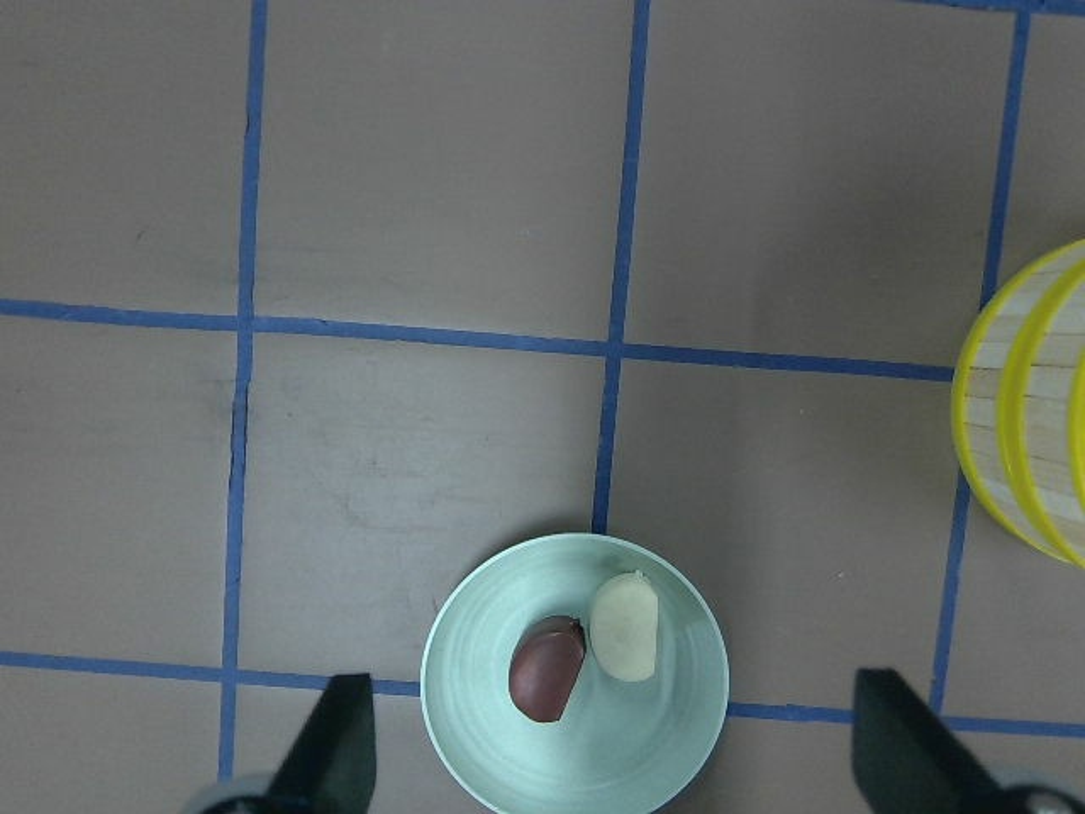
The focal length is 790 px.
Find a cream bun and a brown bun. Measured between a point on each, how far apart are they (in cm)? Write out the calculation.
Cream bun: pixel (628, 626), depth ≈ 50.6 cm
Brown bun: pixel (548, 670), depth ≈ 49.1 cm
Offset in the image plane ≈ 5.6 cm
Depth offset = 50.6 - 49.1 = 1.5 cm
Total distance = √(offset in the image plane² + depth offset²) = √(5.6² + 1.5²) = 5.8 cm
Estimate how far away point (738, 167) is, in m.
0.50
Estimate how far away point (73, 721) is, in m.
0.56
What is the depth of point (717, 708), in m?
0.52
